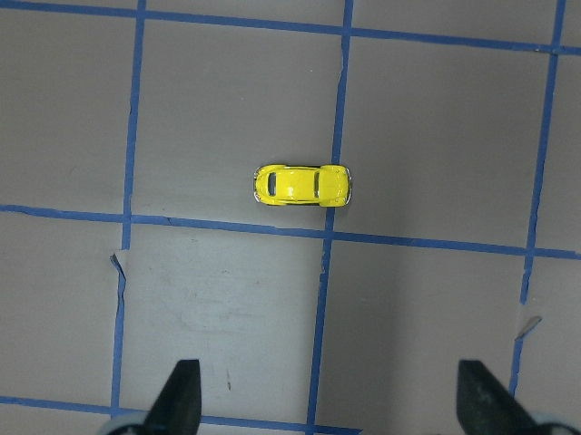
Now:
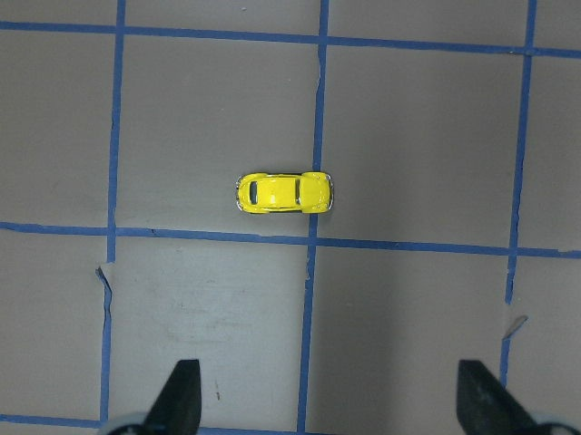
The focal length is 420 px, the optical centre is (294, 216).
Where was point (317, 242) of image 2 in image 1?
[333, 236]
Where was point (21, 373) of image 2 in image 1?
[33, 357]
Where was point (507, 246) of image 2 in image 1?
[524, 246]
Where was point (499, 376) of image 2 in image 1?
[510, 376]
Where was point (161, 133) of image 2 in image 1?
[179, 121]
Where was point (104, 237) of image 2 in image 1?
[120, 224]
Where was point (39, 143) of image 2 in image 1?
[56, 127]
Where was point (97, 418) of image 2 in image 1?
[108, 404]
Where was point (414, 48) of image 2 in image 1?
[439, 42]
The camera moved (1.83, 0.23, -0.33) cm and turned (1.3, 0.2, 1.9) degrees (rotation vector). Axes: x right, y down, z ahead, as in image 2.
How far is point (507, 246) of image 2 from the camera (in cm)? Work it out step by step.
In image 1: (524, 246)
Lens distortion: small
With the camera's turn undone = (524, 246) rotated by (-1.3, -0.2, -1.9) degrees = (524, 248)
Disparity in x = 524 - 507 = 17 px
Pixels from centre = 524 - 294 = 230 px
Depth = (focal length * move right - pixels from centre * move ahead) / disparity = (420 * 1.83 - 230 * (-0.33)) / 17 = (768.6 - (-75.9)) / 17 = 844.5 / 17 = 49.7 cm
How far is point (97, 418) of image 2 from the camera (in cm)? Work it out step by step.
In image 1: (108, 404)
Lens distortion: small
With the camera's turn undone = (108, 404) rotated by (-1.3, -0.2, -1.9) degrees = (111, 422)
Disparity in x = 111 - 97 = 14 px
Pixels from centre = 111 - 294 = -183 px
Depth = (focal length * move right - pixels from centre * move ahead) / disparity = (420 * 1.83 - (-183) * (-0.33)) / 14 = (768.6 - 60.39) / 14 = 708.21 / 14 = 50.6 cm
